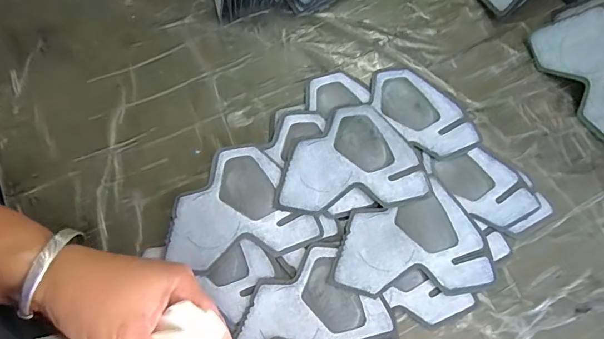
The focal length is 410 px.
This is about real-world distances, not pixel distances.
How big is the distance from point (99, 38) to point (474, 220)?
38.6 centimetres

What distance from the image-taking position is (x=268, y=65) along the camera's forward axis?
15.79 inches

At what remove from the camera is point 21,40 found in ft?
1.298

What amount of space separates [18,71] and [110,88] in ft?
0.307

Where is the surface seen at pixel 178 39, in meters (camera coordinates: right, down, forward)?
(-0.121, -0.128, 0.404)

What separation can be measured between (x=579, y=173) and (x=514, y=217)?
0.249 ft

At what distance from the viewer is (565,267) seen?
0.336 meters

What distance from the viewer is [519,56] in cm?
40.3

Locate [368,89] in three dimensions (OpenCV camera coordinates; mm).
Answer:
(62, -75, 385)

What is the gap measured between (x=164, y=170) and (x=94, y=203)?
6.4 centimetres

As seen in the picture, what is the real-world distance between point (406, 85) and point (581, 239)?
19.7cm

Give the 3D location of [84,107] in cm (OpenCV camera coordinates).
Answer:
(-19.9, -5.7, 37.6)

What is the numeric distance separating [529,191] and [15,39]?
49.6cm

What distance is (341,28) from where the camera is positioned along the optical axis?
41.1cm

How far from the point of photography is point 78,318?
0.234 meters

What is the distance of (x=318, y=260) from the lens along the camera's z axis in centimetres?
33.4

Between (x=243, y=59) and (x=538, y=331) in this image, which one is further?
(x=243, y=59)

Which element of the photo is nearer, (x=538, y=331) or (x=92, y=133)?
(x=538, y=331)

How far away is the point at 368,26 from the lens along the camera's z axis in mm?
415

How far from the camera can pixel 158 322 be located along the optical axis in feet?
0.841
